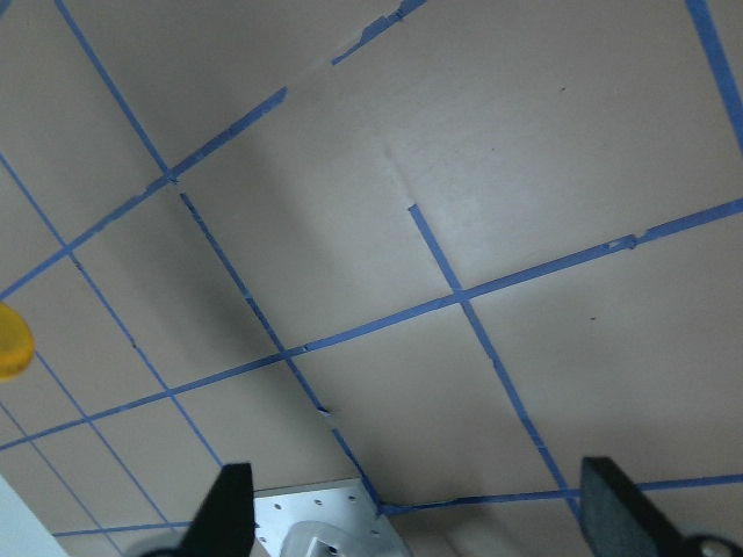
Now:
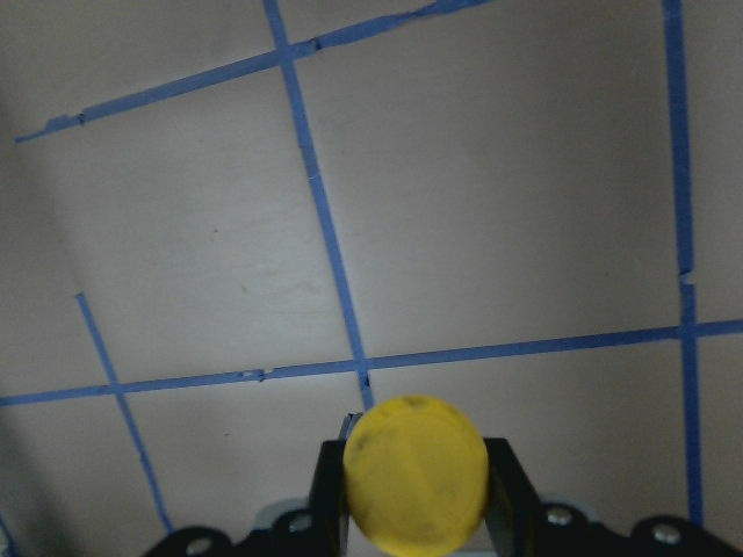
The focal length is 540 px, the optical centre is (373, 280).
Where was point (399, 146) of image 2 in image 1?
out of view
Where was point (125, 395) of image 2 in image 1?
[471, 301]
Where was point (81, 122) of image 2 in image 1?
[400, 17]
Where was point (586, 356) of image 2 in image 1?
out of view
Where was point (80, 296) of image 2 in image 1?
[414, 207]
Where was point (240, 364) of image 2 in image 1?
[604, 235]
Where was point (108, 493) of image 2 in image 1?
[459, 409]
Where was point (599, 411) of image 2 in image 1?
out of view
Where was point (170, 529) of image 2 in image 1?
[529, 435]
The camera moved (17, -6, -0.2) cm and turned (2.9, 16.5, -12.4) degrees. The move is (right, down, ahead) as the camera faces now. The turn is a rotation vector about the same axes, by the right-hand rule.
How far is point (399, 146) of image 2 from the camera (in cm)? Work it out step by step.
Match in image 1: out of view, so can't triangulate
Estimated depth ~ 37.1 cm
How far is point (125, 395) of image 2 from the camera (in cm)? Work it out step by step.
Match in image 1: (471, 301)
Lens distortion: small
Without the rotation = (471, 301) rotated by (-2.9, -16.5, 12.4) degrees = (306, 332)
Shift in x = 306 - 125 = 181 px
Pixels from centre = 306 - 373 = -67 px
Depth = (focal length * move right - pixels from centre * move ahead) / shift = (540 * 17 - (-67) * (-0.2)) / 181 = (9180 - 13.4) / 181 = 9166.6 / 181 = 50.6 cm
